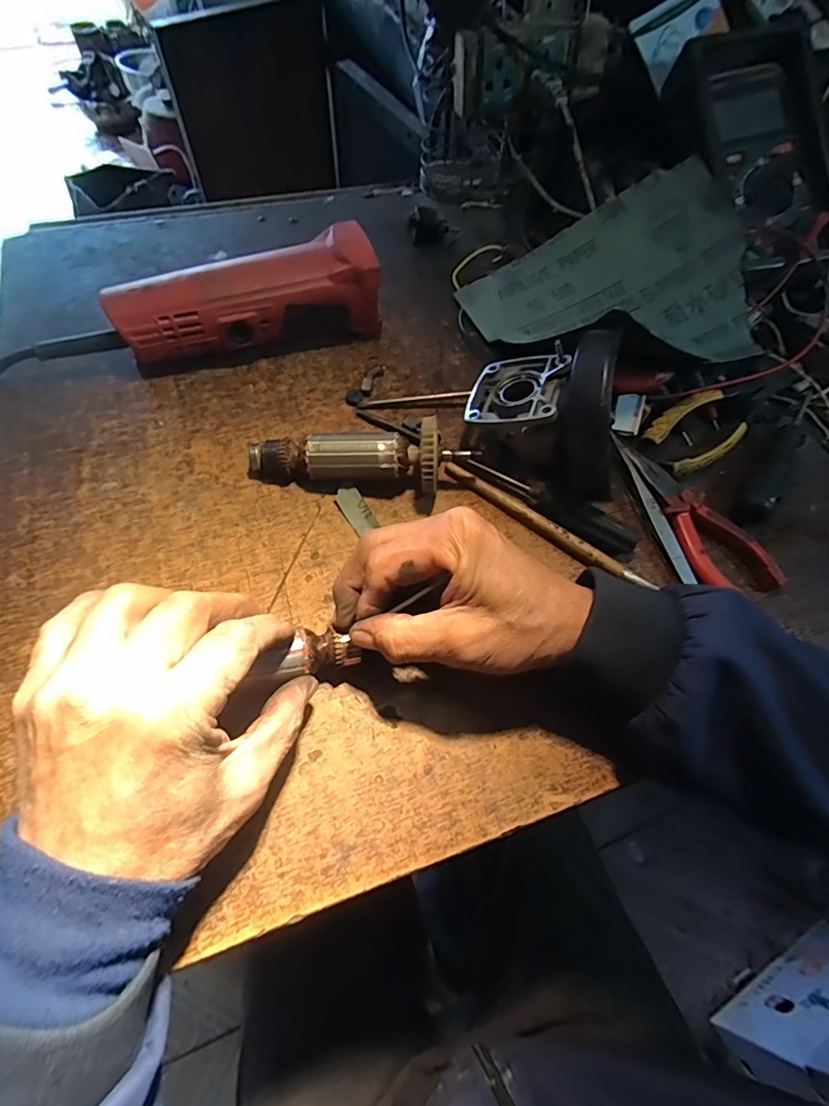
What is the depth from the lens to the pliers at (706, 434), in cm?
38.8
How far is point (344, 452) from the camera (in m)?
0.312
